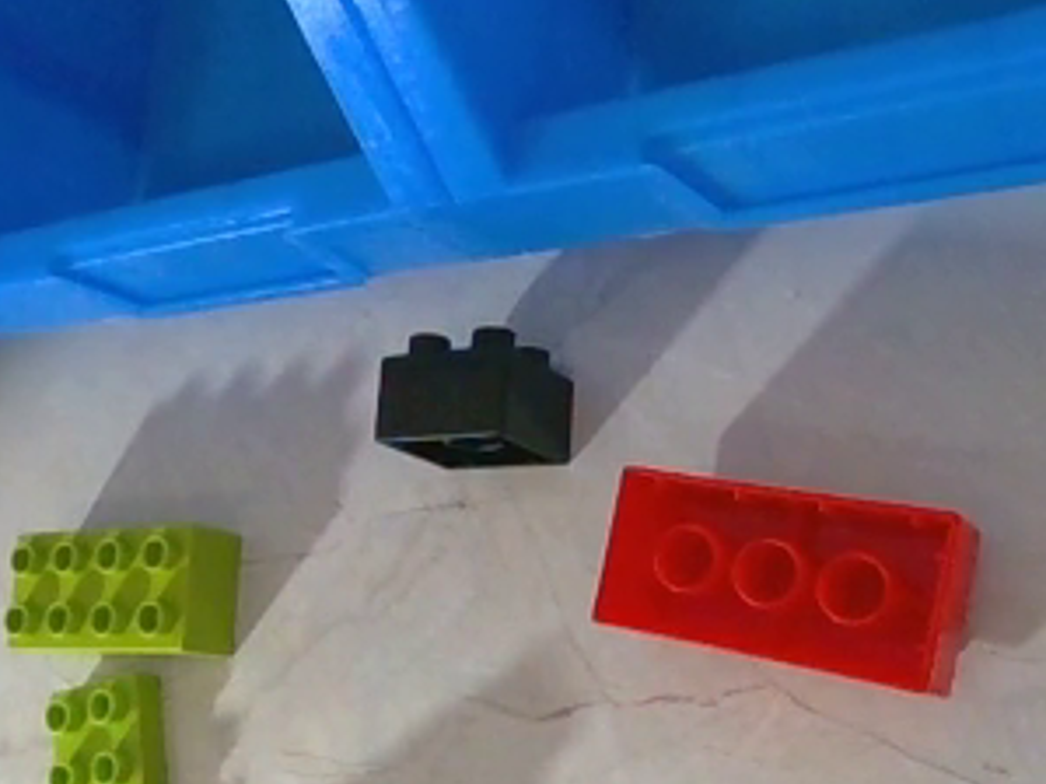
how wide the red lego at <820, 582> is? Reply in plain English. My estimate is 30 millimeters.
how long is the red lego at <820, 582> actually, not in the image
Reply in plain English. I make the red lego at <820, 582> about 64 millimeters.
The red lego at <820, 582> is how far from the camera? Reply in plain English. The depth is 246 millimeters.
